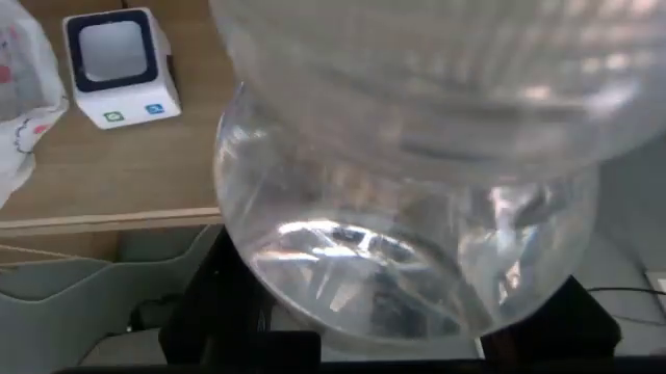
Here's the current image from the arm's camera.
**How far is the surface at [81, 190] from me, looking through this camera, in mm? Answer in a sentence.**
The surface at [81, 190] sits 396 mm from the camera.

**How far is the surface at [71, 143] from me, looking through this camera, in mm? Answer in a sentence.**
The surface at [71, 143] sits 413 mm from the camera.

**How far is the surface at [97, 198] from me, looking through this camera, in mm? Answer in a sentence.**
The surface at [97, 198] sits 394 mm from the camera.

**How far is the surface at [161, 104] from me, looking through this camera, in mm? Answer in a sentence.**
The surface at [161, 104] sits 389 mm from the camera.

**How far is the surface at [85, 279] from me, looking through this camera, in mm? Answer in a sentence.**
The surface at [85, 279] sits 1008 mm from the camera.

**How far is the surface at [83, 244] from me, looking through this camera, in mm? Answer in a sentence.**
The surface at [83, 244] sits 881 mm from the camera.

